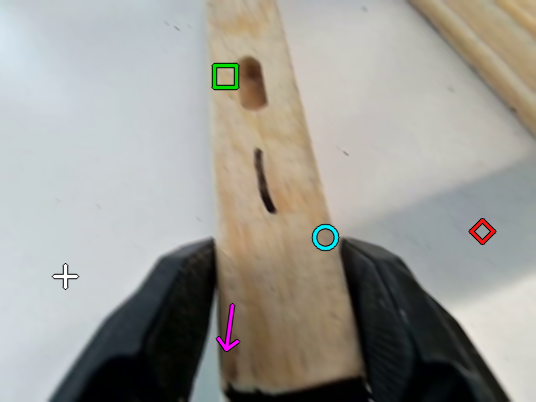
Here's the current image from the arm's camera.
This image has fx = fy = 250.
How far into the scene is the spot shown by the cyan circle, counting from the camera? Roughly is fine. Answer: 8 cm.
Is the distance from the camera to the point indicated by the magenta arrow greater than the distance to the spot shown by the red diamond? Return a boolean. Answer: False
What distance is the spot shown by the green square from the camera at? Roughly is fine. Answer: 11 cm.
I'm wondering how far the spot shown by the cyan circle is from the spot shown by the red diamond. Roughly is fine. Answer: 7 cm.
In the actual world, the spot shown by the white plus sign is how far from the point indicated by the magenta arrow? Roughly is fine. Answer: 8 cm.
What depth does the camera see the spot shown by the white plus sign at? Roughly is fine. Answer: 11 cm.
